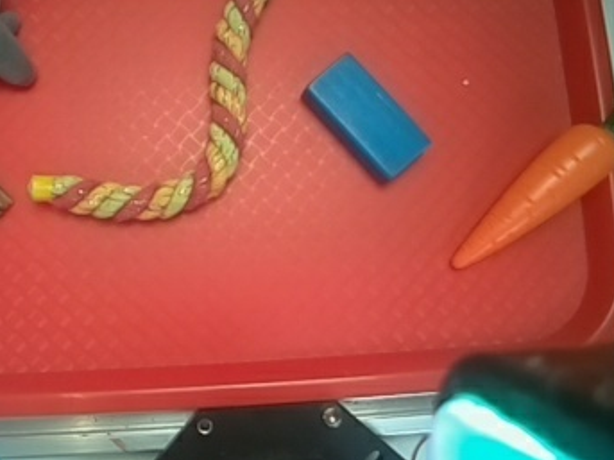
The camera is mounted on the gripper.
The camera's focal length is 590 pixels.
1. Which way would you flick the carrot, left or right from the camera's view, to shrink its gap to the blue block at <366, 117>?
Options: right | left
left
2. Shifting my gaze from the blue block at <366, 117> to the carrot in this shot, do my eyes move right or left?
Options: left | right
right
3. Suppose you tipped the photo onto its side so its top edge faced right. Which of the blue block at <366, 117> or the carrot would sit nearer the left edge?
Options: the carrot | the blue block
the carrot
